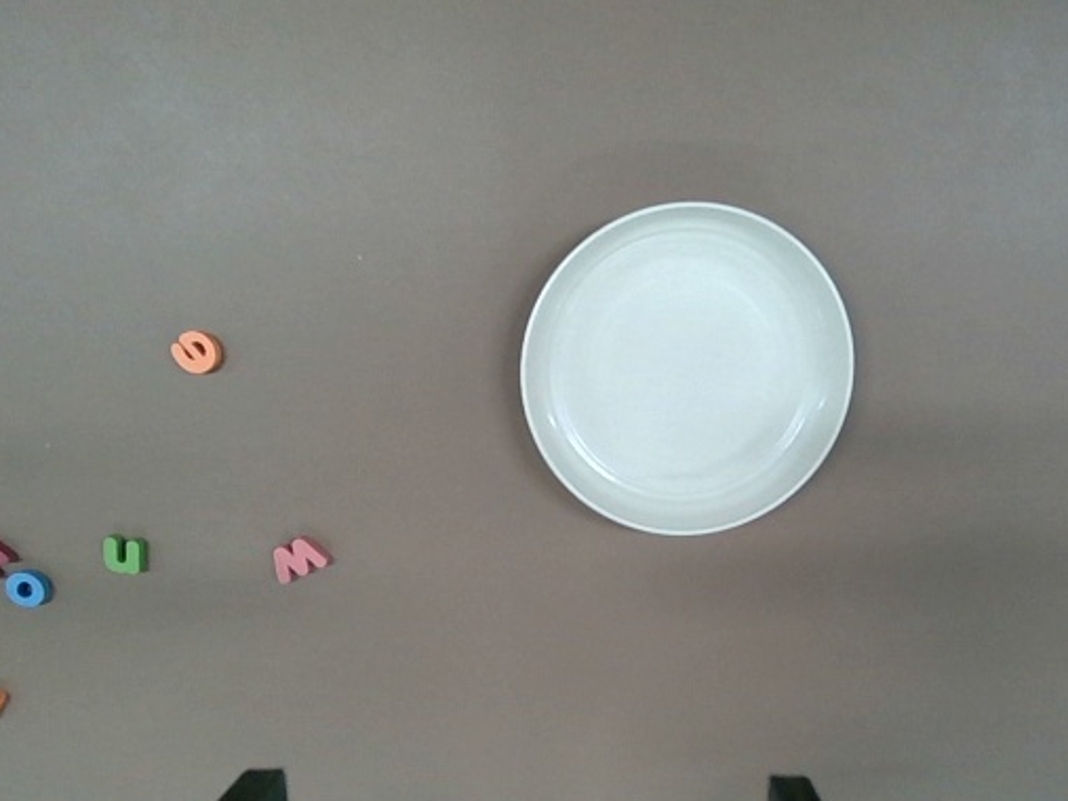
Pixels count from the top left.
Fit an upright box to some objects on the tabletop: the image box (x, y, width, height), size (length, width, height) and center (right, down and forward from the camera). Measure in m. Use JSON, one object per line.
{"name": "white plate", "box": [520, 202, 333, 333], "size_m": [0.194, 0.193, 0.020], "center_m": [0.094, -0.016, 0.499]}

